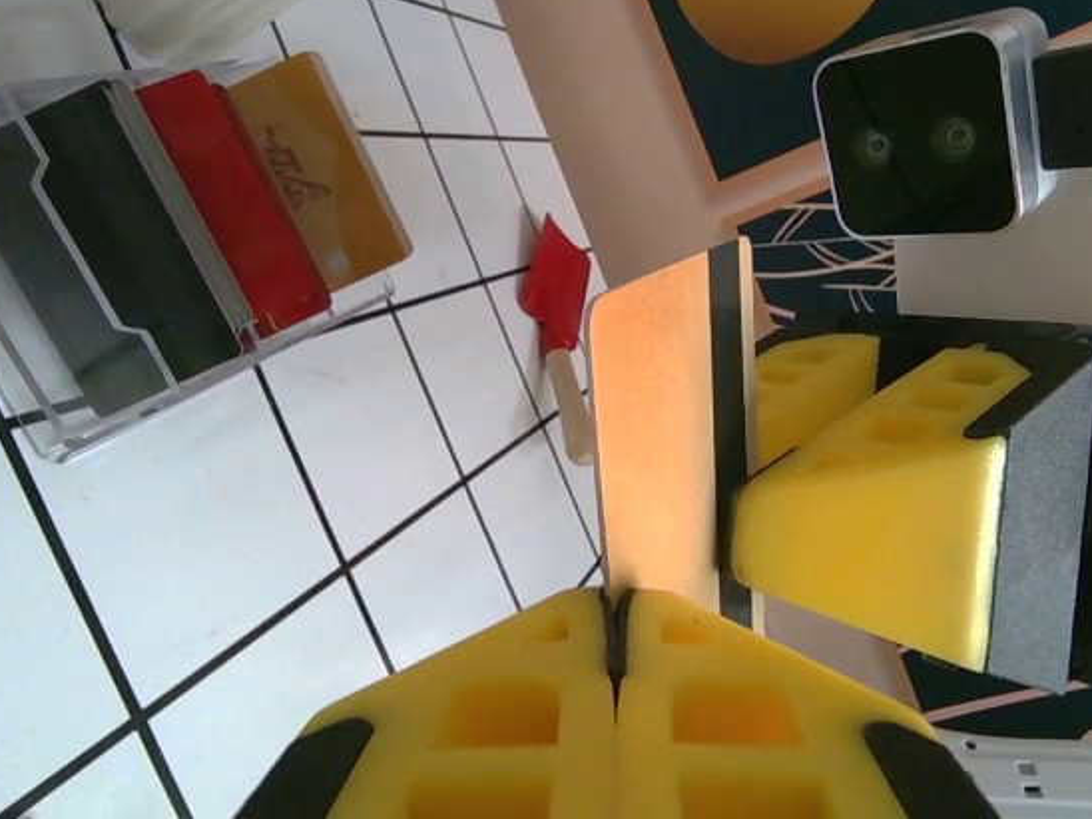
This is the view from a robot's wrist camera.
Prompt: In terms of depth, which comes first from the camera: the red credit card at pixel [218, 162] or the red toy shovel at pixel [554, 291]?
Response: the red credit card

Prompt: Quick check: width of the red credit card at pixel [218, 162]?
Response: roughly 2.6 centimeters

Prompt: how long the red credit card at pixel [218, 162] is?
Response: roughly 9.0 centimeters

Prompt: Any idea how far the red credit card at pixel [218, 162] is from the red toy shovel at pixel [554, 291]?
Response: roughly 32.2 centimeters

